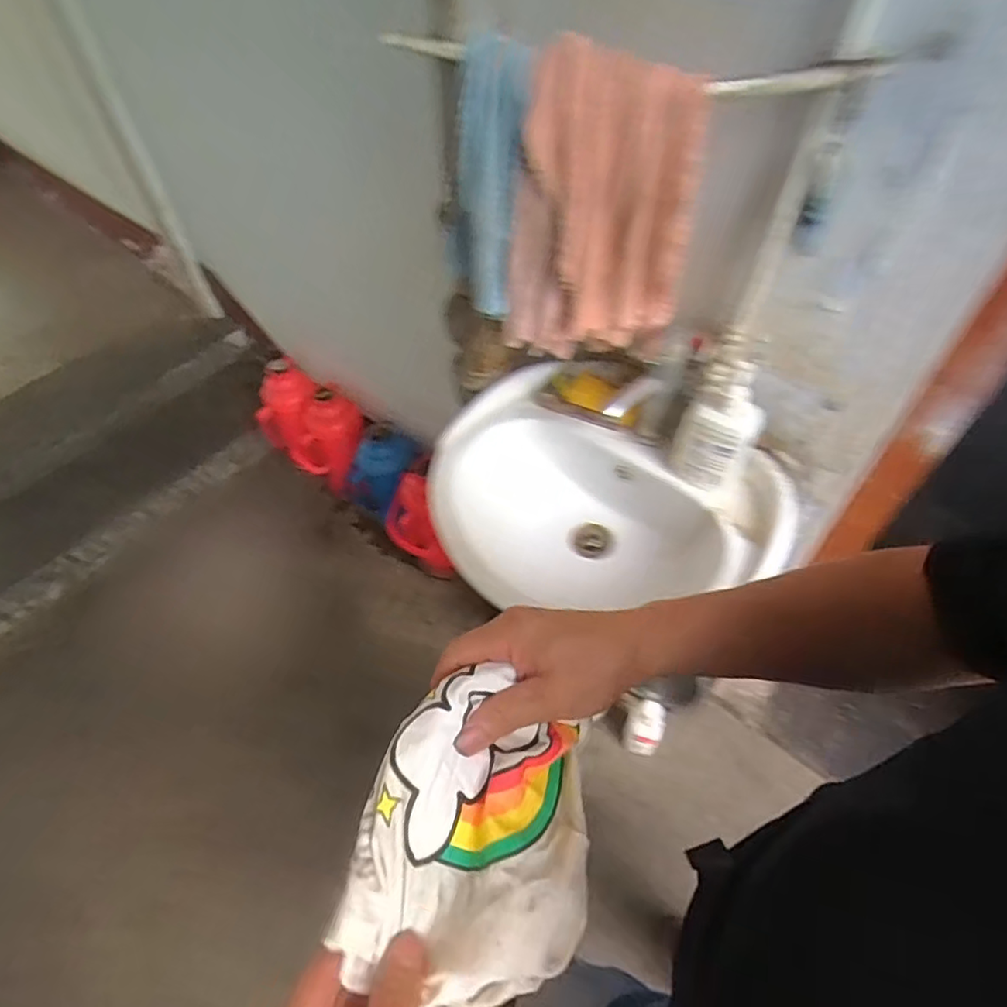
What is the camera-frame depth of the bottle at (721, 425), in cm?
80.1
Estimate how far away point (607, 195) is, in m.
0.64
